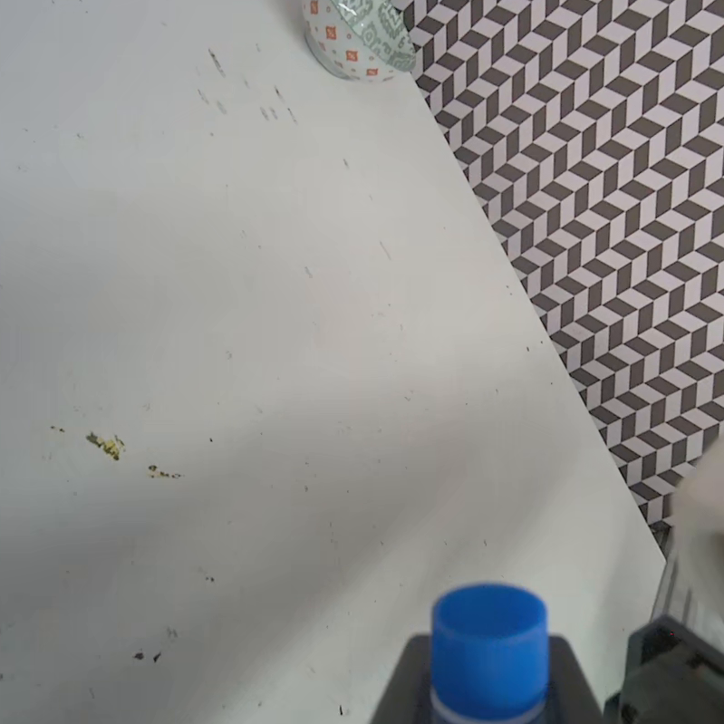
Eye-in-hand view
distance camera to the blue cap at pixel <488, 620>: 82 millimeters
